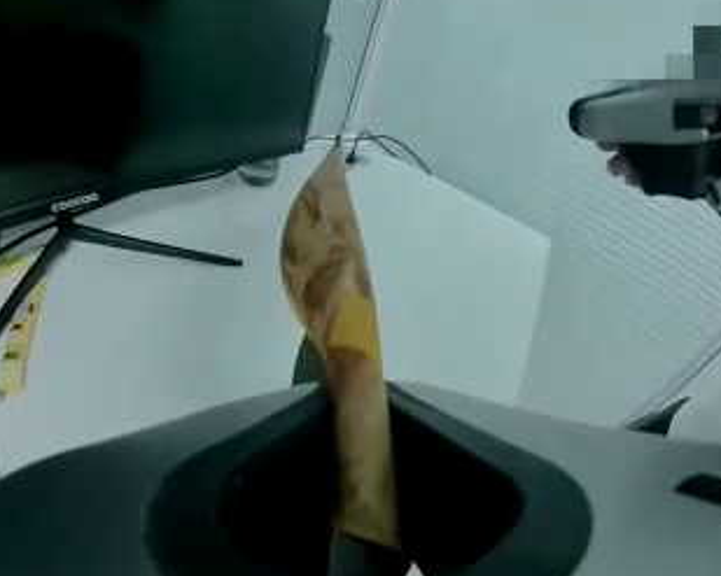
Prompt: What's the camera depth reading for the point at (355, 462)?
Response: 9 cm.

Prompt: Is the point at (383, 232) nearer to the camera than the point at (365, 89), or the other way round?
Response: The point at (383, 232).

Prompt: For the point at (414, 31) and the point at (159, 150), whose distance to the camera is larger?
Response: The point at (414, 31).

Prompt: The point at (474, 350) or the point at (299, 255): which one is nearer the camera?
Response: The point at (299, 255).

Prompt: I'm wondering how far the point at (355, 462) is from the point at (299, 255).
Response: 7 cm.

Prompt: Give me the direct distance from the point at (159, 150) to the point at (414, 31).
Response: 72 cm.

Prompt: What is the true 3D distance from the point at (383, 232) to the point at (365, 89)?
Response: 51 cm.

